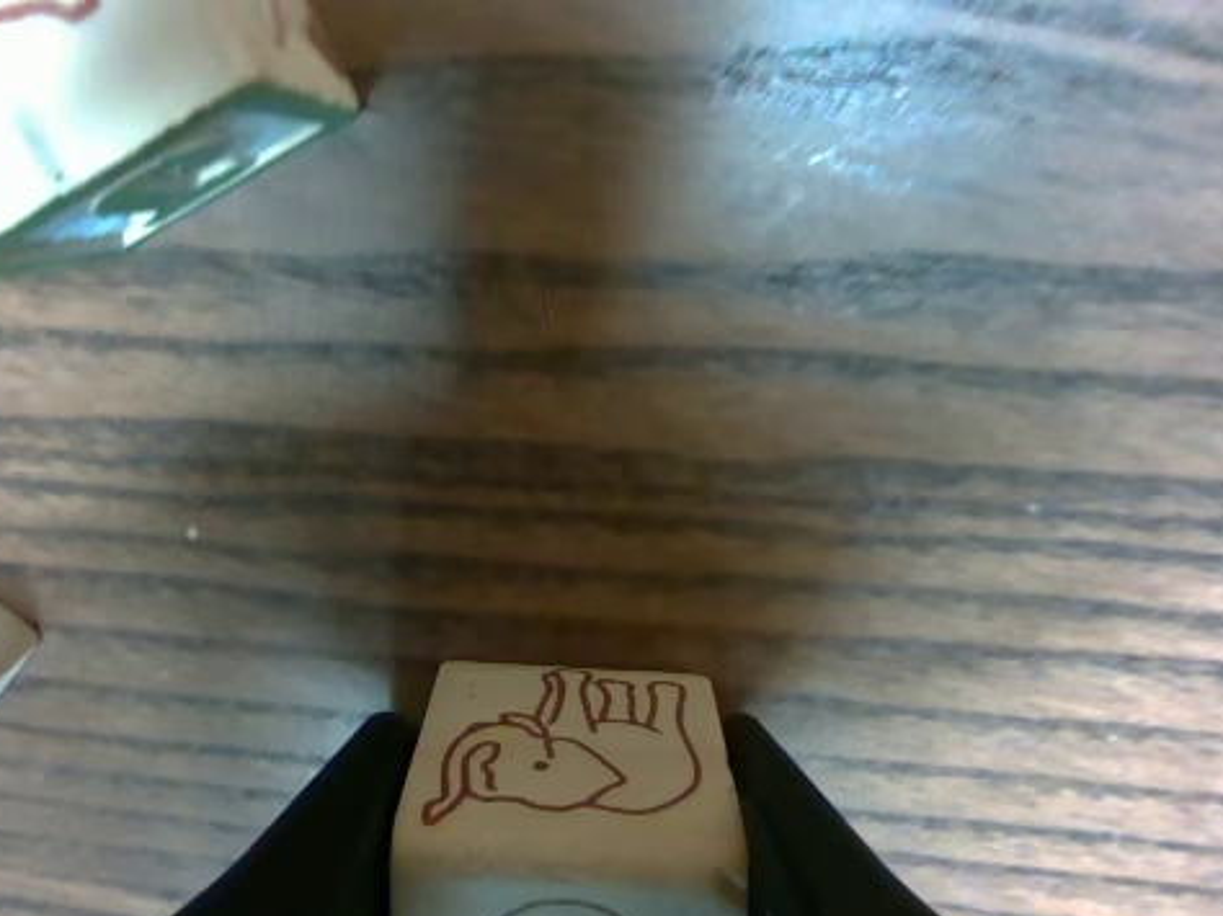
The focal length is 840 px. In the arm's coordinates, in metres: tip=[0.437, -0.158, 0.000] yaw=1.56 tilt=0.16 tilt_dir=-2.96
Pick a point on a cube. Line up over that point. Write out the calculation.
Cube: at (571, 829)
Where the gripper would land: (535, 735)
Gap right in the picture ≈ 0.005 m
Gap up in the picture ≈ 0.010 m, ignoring height (the point only appears below the landing spot because of the viewpoint)
Picture right, in the arm's axes = (cos(yaw), sin(yaw)) = (cos(1.56), sin(1.56)) = (0.011, 1.000)
Picture up, in the arm's axes = (-sin(yaw), cos(yaw)) = (-1.000, 0.011)
Move = gap right · picture right + gap up · picture up = 0.005 · (0.011, 1.000) + 0.010 · (-1.000, 0.011) = (-0.010, 0.005) m
Goal = tip + move = (0.437, -0.158) + (-0.010, 0.005) = (0.427, -0.153) m
Length of the move = √((-0.010)² + 0.005²) = 0.011 m
Lined up to begin with (within 0.02 m)? 0.011 < 0.02, so yes
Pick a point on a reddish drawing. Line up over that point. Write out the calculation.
Reddish drawing: at (543, 759)
Where the gripper would land: (535, 735)
Gap right in the picture ≈ 0.002 m
Gap up in the picture ≈ 0.011 m, ignoring height (the point only appears below the landing spot because of the viewpoint)
Picture right, in the arm's axes = (cos(yaw), sin(yaw)) = (cos(1.56), sin(1.56)) = (0.011, 1.000)
Picture up, in the arm's axes = (-sin(yaw), cos(yaw)) = (-1.000, 0.011)
Move = gap right · picture right + gap up · picture up = 0.002 · (0.011, 1.000) + 0.011 · (-1.000, 0.011) = (-0.011, 0.002) m
Goal = tip + move = (0.437, -0.158) + (-0.011, 0.002) = (0.426, -0.156) m
Length of the move = √((-0.011)² + 0.002²) = 0.011 m
Lined up to begin with (within 0.02 m)? 0.011 < 0.02, so yes
